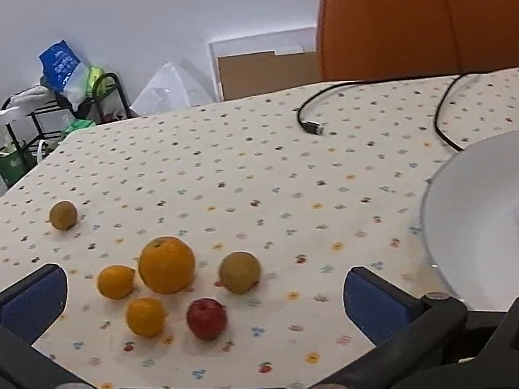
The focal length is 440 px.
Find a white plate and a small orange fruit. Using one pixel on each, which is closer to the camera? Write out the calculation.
White plate: pixel (477, 243), depth ≈ 22.8 cm
Small orange fruit: pixel (166, 262), depth ≈ 27.6 cm
Compare the depths: 22.8 < 27.6
Closer to the camera: white plate
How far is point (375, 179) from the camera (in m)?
0.332
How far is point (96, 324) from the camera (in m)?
0.278
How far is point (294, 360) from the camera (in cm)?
21.3
